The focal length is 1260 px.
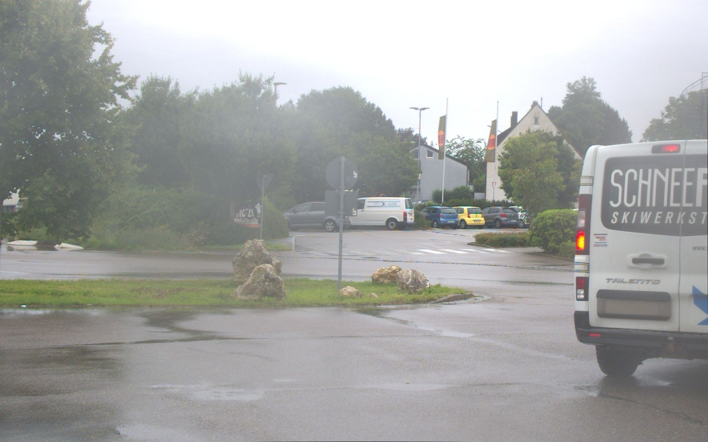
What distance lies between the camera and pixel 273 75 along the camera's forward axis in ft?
160

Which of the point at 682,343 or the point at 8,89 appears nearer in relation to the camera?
the point at 682,343

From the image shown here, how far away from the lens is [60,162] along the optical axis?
22.0 metres

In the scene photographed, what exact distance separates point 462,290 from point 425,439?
14420 millimetres

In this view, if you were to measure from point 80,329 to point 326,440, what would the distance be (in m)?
6.68

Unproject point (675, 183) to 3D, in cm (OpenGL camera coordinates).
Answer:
(246, 25, -960)

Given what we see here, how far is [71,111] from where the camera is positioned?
838 inches

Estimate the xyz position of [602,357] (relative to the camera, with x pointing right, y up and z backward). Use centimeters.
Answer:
(194, -108, -976)

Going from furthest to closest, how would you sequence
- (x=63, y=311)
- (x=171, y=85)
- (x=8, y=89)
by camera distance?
1. (x=171, y=85)
2. (x=8, y=89)
3. (x=63, y=311)

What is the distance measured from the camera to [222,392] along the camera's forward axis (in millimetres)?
9776

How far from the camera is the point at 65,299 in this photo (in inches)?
692

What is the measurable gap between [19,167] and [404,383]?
13319 millimetres

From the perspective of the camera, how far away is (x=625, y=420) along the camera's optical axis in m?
8.92

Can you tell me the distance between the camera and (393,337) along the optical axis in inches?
548

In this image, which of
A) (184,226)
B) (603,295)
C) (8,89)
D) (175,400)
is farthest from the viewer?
(184,226)

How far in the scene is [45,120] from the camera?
21072mm

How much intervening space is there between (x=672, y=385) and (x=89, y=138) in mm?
14525

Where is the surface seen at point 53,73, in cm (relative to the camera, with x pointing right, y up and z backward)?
(-489, 234, -2073)

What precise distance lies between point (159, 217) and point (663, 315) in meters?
41.1

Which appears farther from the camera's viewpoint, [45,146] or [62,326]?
[45,146]

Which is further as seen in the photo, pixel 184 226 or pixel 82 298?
pixel 184 226

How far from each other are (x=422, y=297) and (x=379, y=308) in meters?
1.73

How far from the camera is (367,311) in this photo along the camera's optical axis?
1889 centimetres
